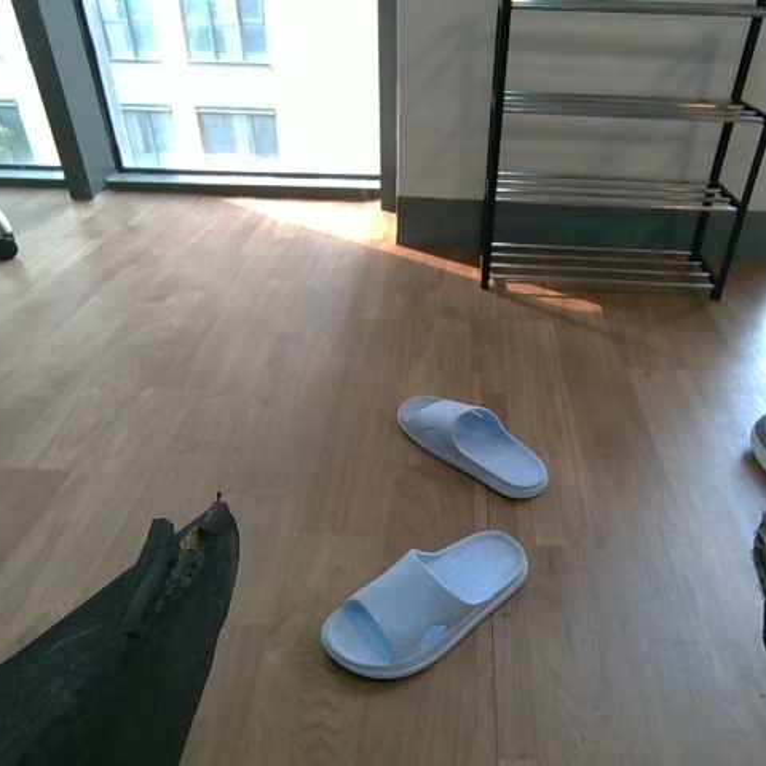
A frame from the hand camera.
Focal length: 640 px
(1) If the pale blue slide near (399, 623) stays put, which way does the rack near (709, 203) go to reach it, right or left? Return JSON.
Solution: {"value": "left"}
(2) Which is it for the pale blue slide to reach the caster wheel: farther from the camera, or closer to it? Return JSON.
Solution: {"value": "farther"}
(3) When the pale blue slide is moved to the caster wheel, does it go right or left in the photo? Return JSON.
Solution: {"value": "left"}
(4) From what you can see on screen, is the pale blue slide up or down from the caster wheel? Return JSON.
Solution: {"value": "down"}
(5) Is the rack near (709, 203) at a larger or smaller distance from the camera than the pale blue slide? Say farther or closer. Return JSON.
Solution: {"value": "farther"}
(6) Ignoring horizontal offset, is the rack near (709, 203) down or up from the pale blue slide in the frame? Return JSON.
Solution: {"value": "up"}
